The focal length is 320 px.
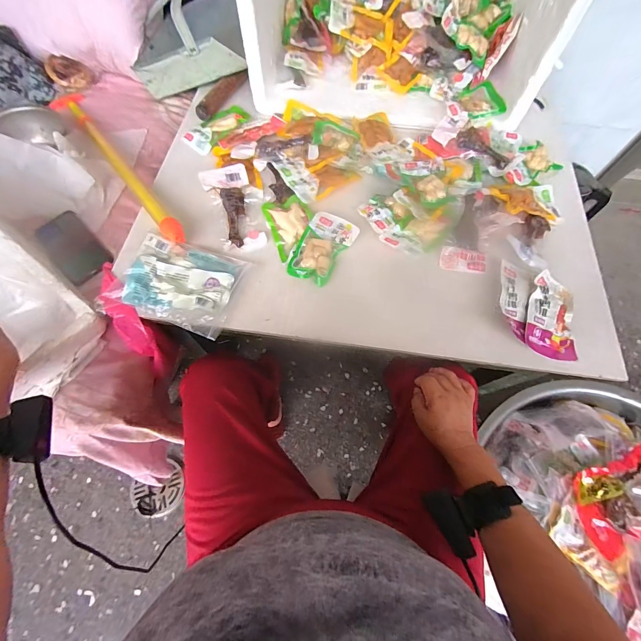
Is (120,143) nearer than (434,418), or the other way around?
(434,418)

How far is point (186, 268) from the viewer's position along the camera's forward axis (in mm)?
490

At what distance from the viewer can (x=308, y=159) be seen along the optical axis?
587 millimetres

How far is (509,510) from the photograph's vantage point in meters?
0.34

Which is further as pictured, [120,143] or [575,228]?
[120,143]

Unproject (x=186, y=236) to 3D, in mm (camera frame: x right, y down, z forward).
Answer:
(-225, -141, 532)

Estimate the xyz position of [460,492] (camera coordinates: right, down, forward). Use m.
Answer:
(0.167, 0.205, 0.378)

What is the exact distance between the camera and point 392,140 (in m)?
0.62

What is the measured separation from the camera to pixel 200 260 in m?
0.50

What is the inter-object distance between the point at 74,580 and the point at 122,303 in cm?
71.5

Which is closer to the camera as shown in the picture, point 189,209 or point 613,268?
point 189,209

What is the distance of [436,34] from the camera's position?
0.63 meters

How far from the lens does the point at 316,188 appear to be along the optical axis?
0.57 metres

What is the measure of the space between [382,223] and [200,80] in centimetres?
52.4

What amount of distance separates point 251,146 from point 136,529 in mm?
909

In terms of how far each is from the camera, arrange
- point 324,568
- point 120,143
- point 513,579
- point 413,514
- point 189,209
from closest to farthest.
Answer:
point 324,568
point 513,579
point 413,514
point 189,209
point 120,143

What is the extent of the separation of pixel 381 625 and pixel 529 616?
0.20 meters

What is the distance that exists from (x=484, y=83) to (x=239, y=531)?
89.8cm

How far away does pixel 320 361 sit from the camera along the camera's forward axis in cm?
94.1

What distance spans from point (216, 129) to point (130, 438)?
1.988 ft

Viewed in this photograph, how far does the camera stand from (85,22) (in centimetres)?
69.9

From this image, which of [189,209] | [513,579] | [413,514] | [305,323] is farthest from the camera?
[189,209]

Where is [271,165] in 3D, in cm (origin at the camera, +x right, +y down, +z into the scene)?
(-9.1, -28.9, 59.2)
